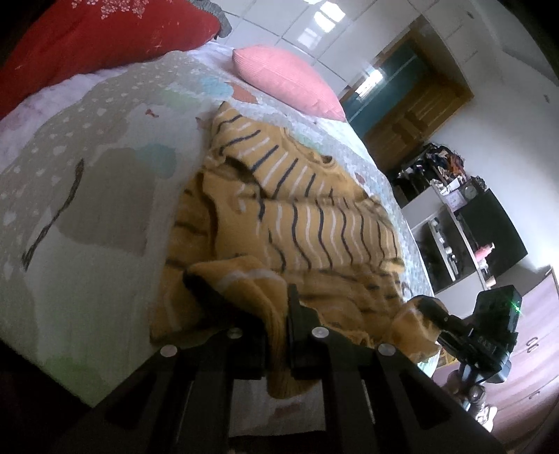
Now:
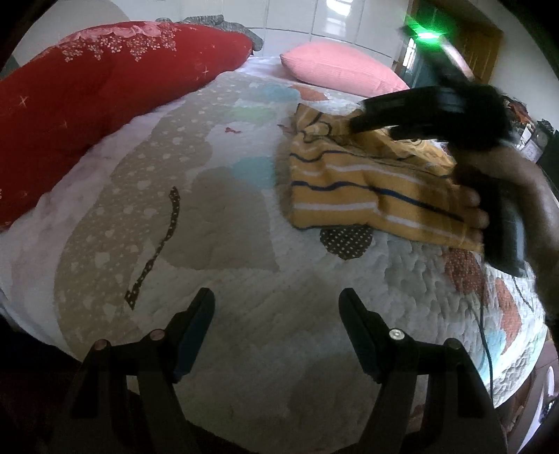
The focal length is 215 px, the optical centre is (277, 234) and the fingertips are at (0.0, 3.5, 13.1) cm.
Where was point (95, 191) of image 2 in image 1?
[18, 146]
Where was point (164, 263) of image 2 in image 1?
[56, 232]
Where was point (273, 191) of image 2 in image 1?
[165, 182]
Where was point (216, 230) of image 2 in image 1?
[105, 209]
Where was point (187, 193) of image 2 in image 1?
[91, 167]
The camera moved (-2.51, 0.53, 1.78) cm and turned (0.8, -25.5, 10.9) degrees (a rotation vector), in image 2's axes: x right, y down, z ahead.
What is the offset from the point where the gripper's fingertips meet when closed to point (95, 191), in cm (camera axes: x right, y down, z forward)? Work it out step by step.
Match in image 1: (18, 146)
Lens distortion: too large to triangulate
Estimated depth ≈ 18.5 cm
Right of the camera ≈ -21.8 cm
Down from the camera ≈ -5.1 cm
From the fingertips = (right, down, depth) − fingertips = (-21.8, -5.1, 18.5) − (0.0, 3.5, 13.1) = (-21.8, -8.6, 5.4) cm
Is that point where the fingertips would close? no
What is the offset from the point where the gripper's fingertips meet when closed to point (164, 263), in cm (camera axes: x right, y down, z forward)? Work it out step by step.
Match in image 1: (56, 232)
Lens distortion: too large to triangulate
Estimated depth ≈ 14.6 cm
Right of the camera ≈ -8.5 cm
Down from the camera ≈ 2.2 cm
From the fingertips = (right, down, depth) − fingertips = (-8.5, 2.2, 14.6) − (0.0, 3.5, 13.1) = (-8.5, -1.3, 1.5) cm
Is that point where the fingertips would close? no
